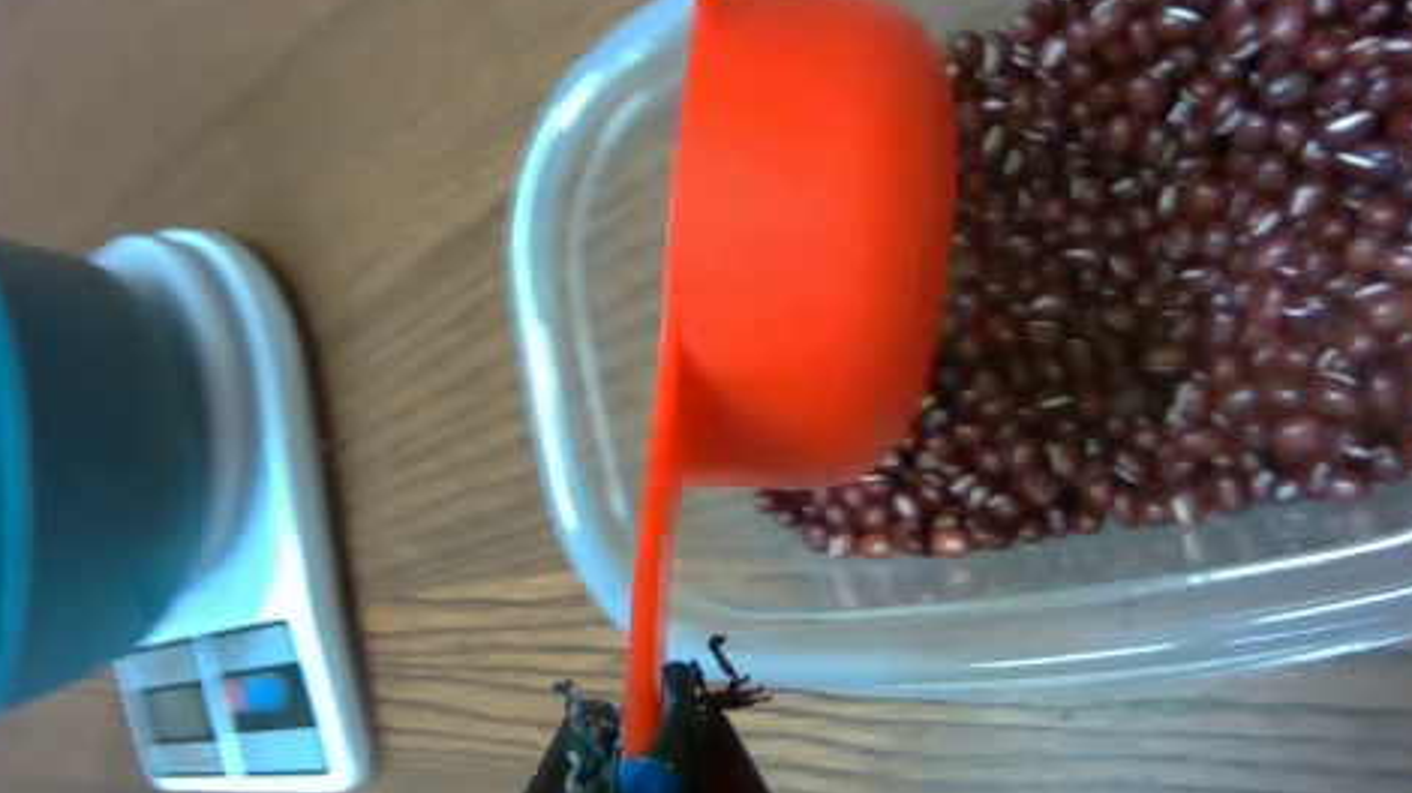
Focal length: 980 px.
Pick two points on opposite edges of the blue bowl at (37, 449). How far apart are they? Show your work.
True span ≈ 13.6 cm
Edges: (39, 250), (39, 692)
Span in the image = 692 - 250 = 442 px
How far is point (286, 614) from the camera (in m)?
0.337
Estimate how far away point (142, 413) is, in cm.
30.2
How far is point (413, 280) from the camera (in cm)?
32.6
